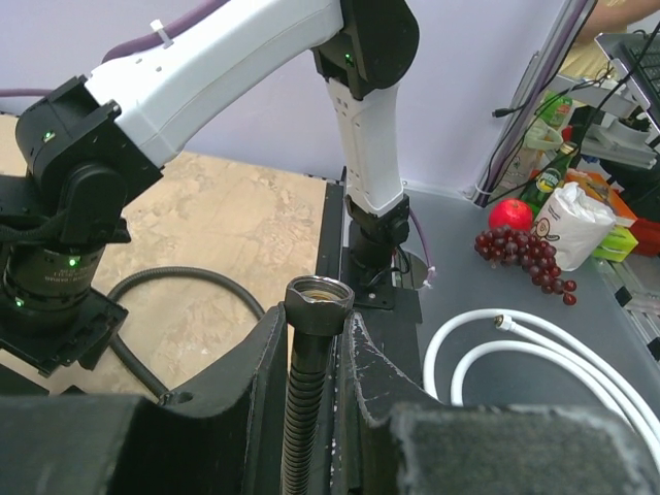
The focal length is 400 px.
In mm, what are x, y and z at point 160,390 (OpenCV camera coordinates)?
(-190, 151, 431)

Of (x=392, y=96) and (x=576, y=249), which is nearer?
(x=392, y=96)

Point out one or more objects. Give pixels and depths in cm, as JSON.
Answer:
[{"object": "thick white looped tube", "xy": [516, 345], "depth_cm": 57.3}]

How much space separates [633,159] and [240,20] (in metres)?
1.385

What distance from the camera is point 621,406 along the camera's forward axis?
525 mm

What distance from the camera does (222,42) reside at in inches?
10.35

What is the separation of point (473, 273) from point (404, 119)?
33.4 centimetres

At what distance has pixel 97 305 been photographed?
0.366 meters

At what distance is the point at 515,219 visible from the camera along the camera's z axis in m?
0.740

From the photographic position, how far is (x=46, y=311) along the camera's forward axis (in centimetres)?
30.1

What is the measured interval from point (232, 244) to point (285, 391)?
1.723 feet

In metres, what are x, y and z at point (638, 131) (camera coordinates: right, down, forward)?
(0.932, -0.368, 1.225)

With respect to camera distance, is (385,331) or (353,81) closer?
(353,81)

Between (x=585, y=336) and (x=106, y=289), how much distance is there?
70.6 centimetres

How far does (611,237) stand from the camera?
766 mm

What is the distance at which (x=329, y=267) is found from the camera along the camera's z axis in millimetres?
645

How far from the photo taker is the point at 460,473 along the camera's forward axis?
0.097 feet

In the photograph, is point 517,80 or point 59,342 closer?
point 59,342
